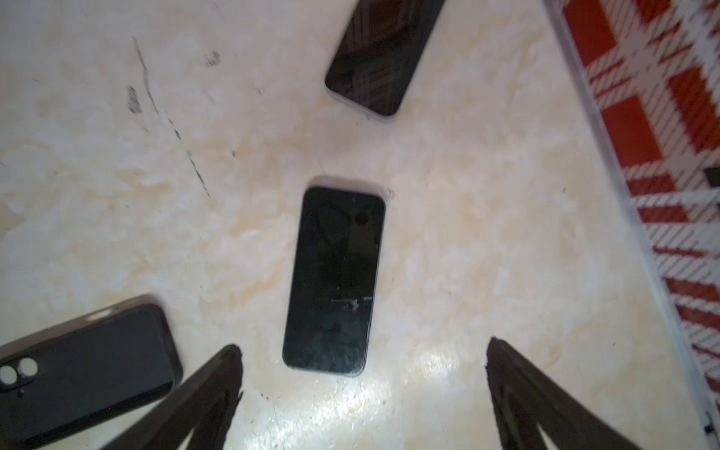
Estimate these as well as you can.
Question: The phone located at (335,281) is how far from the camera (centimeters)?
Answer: Its depth is about 21.7 centimeters.

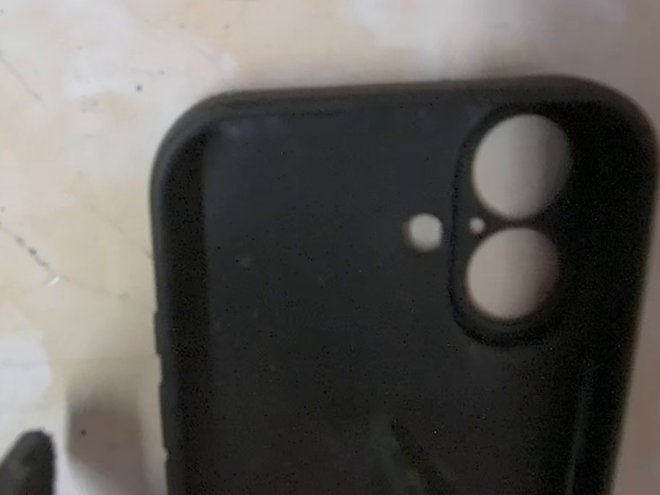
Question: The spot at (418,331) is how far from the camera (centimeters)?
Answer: Its depth is about 10.9 centimeters.

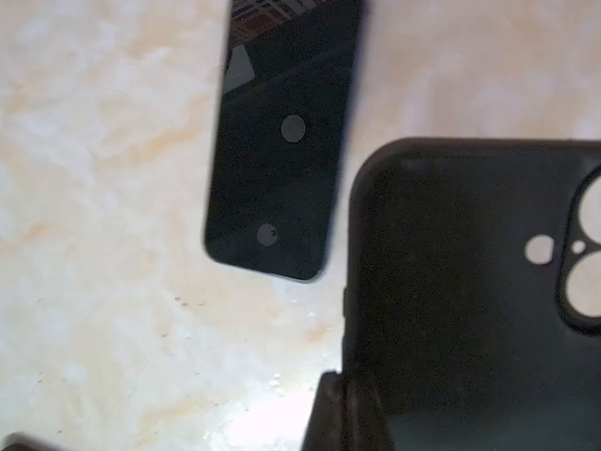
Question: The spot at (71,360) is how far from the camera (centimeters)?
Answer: Its depth is about 26.3 centimeters.

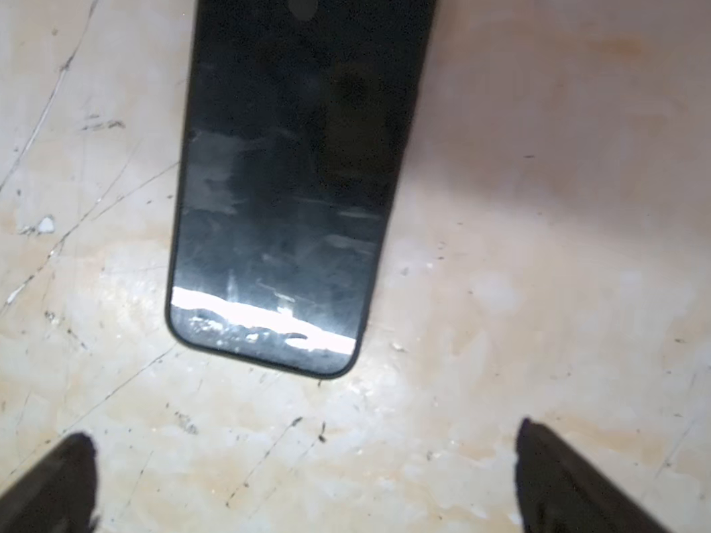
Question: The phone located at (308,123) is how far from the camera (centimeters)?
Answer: Its depth is about 14.3 centimeters.

